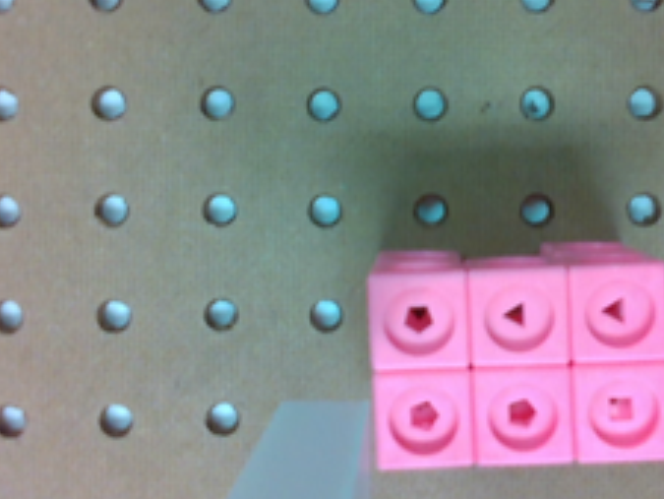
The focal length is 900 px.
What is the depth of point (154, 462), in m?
0.219
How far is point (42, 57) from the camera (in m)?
0.214
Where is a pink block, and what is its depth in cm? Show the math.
Location: (520, 355)
Edges: (470, 312), (565, 312)
Size in pixels = 565 − 470 = 95 px
Actual size ≈ 1.8 cm
Distance from the camera = focal length × actual size / size in pixels = 900 × 1.8 / 95 = 17.1 cm
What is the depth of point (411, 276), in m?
0.178
